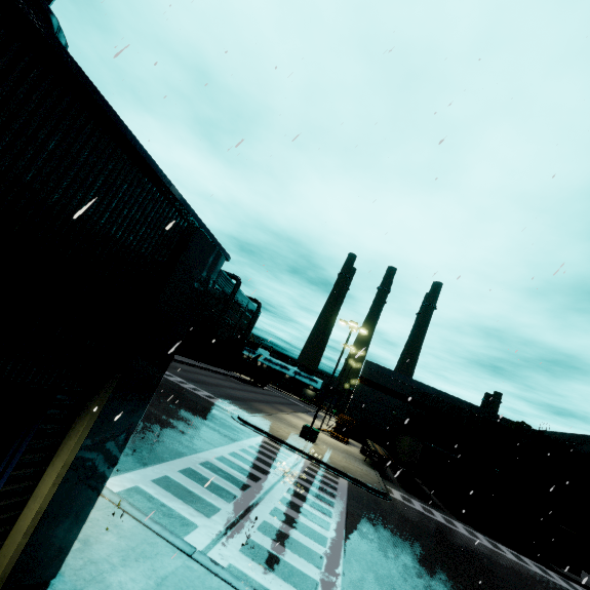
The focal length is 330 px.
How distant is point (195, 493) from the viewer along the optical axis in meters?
8.87

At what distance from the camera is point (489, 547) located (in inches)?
750

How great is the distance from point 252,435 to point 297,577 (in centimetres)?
1280

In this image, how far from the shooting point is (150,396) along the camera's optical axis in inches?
186

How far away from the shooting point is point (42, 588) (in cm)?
393

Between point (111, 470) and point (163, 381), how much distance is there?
823 inches

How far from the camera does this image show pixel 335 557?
29.1 feet

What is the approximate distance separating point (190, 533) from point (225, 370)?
198 ft

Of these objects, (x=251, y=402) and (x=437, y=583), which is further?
(x=251, y=402)

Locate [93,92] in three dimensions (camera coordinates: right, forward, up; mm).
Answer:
(-1555, 2589, 1545)

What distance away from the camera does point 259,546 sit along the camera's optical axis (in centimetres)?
767

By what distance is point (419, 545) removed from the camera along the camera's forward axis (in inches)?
524

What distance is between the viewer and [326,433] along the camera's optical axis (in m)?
37.0

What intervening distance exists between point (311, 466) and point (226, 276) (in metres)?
41.1

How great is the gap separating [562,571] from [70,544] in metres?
30.1

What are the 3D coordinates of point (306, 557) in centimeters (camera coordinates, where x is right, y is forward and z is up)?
(28, 815, -677)

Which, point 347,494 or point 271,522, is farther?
point 347,494

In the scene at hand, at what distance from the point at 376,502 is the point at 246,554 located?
1263cm

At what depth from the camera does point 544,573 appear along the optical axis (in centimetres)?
1894

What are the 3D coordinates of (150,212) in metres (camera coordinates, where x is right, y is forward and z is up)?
(-1.69, 3.85, 0.93)

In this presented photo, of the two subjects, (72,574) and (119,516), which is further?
(119,516)

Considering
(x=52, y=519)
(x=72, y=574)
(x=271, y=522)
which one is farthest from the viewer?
(x=271, y=522)

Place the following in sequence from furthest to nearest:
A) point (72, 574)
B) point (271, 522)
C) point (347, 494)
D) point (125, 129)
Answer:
point (347, 494)
point (271, 522)
point (72, 574)
point (125, 129)
